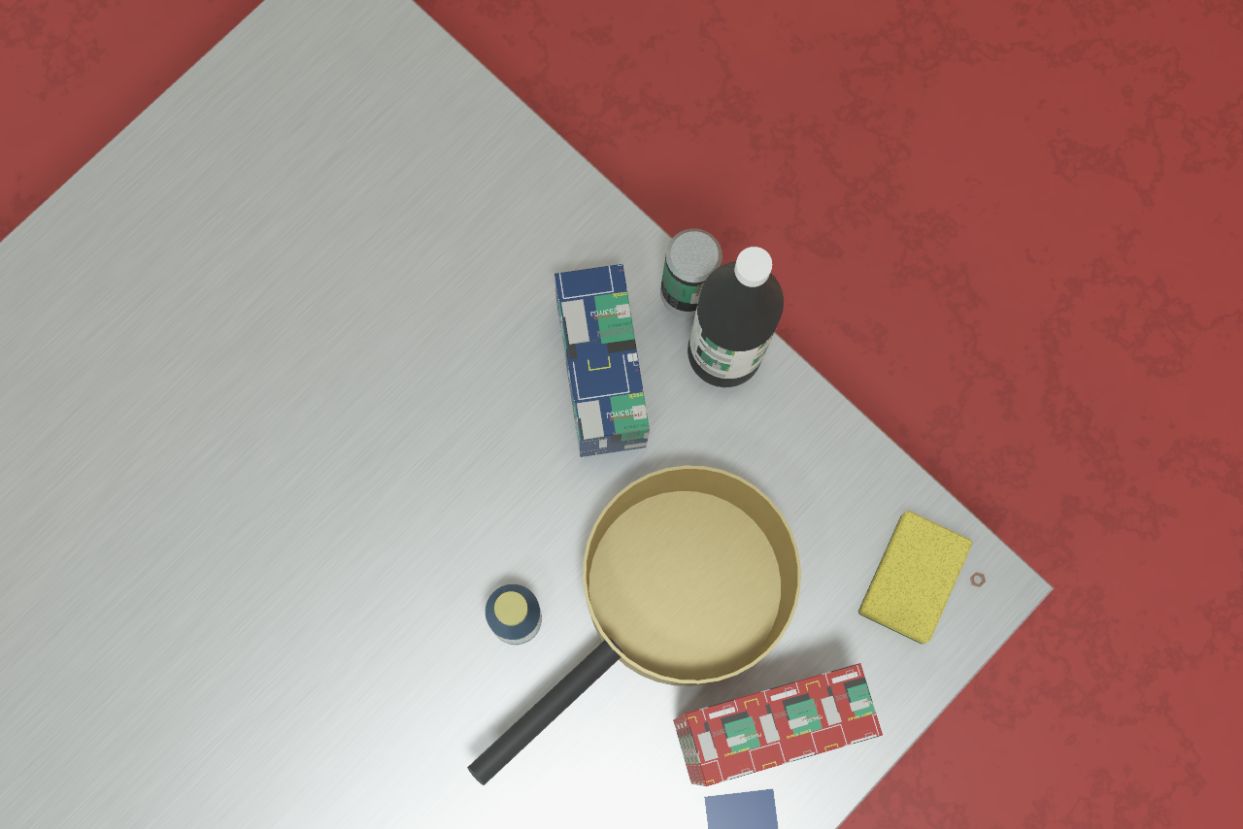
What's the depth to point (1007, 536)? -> It's about 2.44 metres away.
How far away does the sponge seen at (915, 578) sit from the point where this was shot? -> 1.63 metres from the camera.
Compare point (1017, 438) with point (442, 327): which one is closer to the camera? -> Should be point (442, 327).
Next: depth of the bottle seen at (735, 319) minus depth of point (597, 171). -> My estimate is -0.25 metres.
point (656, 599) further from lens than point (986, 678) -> No
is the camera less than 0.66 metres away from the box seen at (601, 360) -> No
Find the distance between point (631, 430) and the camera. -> 1.59 metres, roughly.
